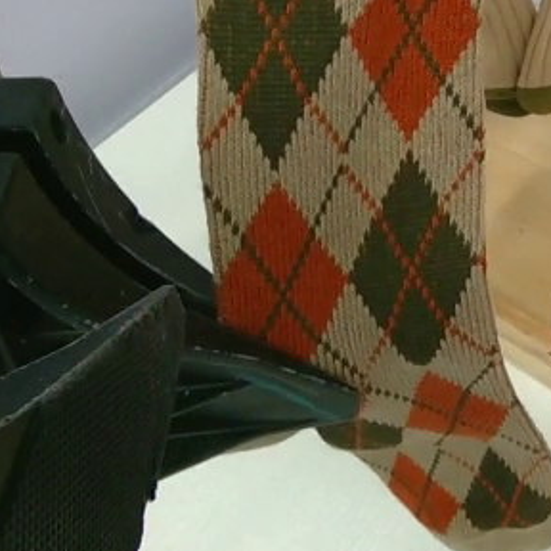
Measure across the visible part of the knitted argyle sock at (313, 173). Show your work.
Real span ≈ 6.9 cm
Edge pixels: (206, 184), (484, 157)
Span in the image = √((484 - 206)² + (184 - 157)²) = 279 px
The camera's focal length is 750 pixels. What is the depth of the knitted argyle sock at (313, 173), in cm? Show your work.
Distance from the camera = focal length × real span / span in the image = 750 × 6.9 / 279 = 18.5 cm
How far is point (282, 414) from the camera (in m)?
0.205
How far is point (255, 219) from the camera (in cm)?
18.3
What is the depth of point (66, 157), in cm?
16.5
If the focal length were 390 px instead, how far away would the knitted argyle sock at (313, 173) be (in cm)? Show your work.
Distance from the camera = focal length × real span / span in the image = 390 × 6.9 / 279 = 9.6 cm
